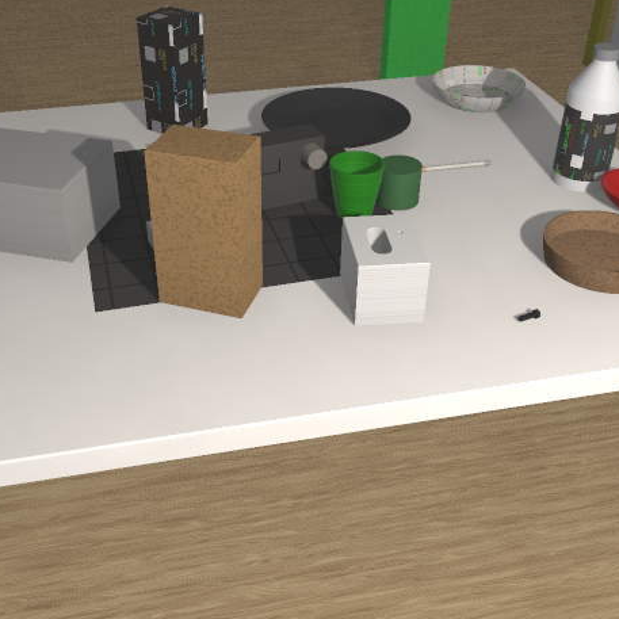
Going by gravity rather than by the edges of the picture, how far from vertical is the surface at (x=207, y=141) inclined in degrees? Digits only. 90
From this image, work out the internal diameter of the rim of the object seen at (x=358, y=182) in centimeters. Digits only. 6.1
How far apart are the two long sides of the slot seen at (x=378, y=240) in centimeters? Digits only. 2.0
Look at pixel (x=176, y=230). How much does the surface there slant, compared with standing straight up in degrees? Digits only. 0
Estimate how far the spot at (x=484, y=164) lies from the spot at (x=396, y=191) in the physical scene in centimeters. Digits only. 18.2
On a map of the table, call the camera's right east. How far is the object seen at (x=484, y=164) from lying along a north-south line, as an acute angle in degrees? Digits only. 76
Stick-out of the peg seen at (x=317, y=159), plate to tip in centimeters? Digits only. 2.2
